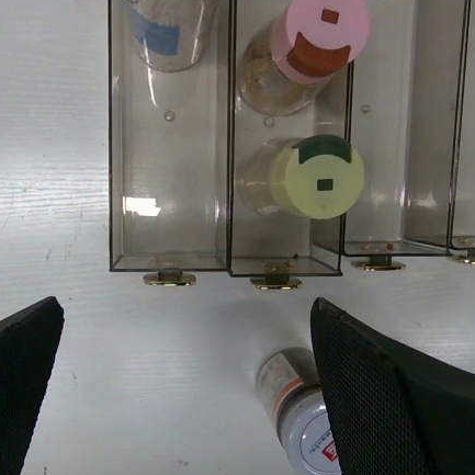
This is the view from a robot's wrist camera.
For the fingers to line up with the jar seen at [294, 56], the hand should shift 5.6 cm to the right.
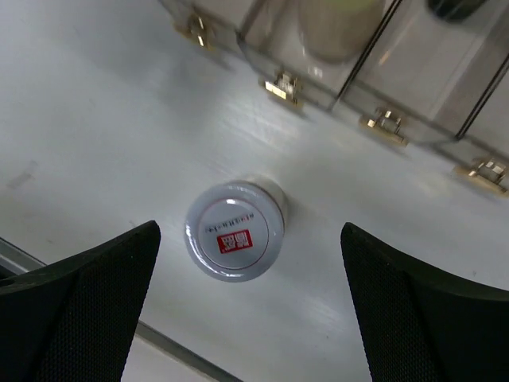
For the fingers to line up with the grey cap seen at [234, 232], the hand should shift 1.1 cm to the left.
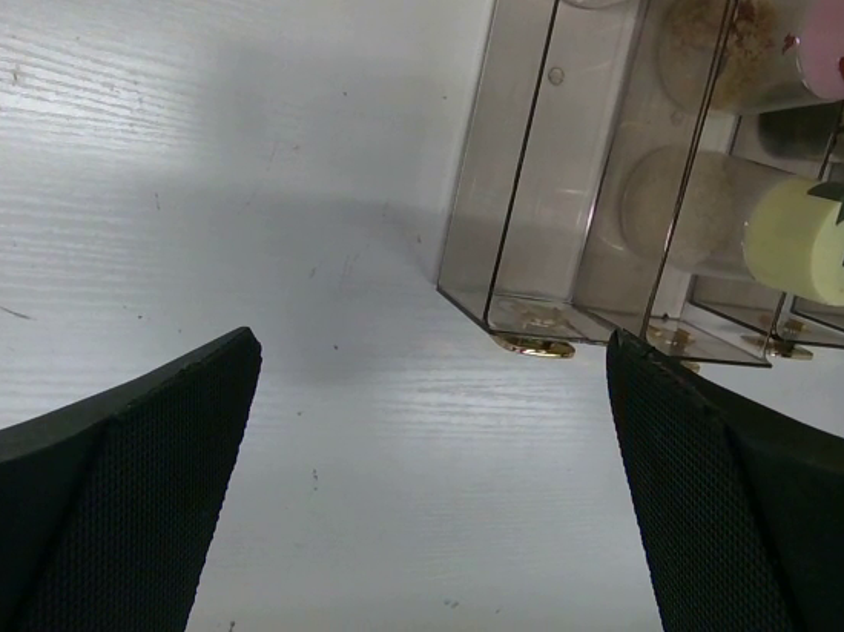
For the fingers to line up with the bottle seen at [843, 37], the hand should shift 14.9 cm to the right.
